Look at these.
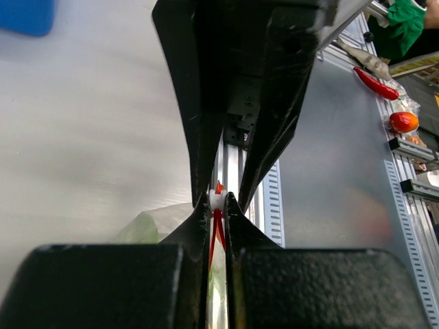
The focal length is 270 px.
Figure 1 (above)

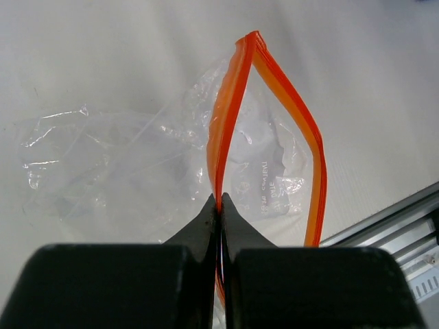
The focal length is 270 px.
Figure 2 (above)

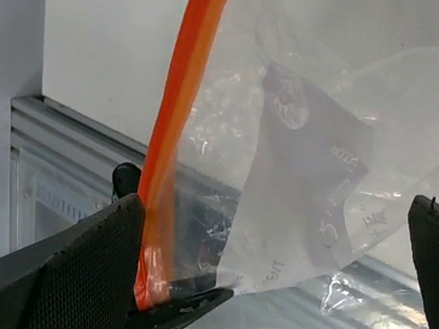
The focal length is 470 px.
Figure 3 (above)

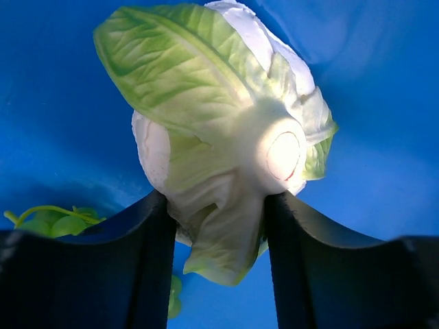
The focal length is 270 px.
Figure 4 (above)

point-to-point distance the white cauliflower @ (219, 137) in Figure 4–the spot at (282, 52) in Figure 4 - 2.5 in
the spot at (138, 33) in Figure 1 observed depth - 19.5 in
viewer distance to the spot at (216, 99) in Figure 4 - 4.1 in
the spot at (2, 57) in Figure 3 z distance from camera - 25.2 in
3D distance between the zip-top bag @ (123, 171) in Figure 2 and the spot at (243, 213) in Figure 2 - 6.3 in
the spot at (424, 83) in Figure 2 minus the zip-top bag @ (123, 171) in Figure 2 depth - 3.3 in
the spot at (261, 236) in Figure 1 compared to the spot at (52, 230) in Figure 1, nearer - The spot at (261, 236) in Figure 1
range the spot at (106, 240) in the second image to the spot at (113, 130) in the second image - 5.3 in
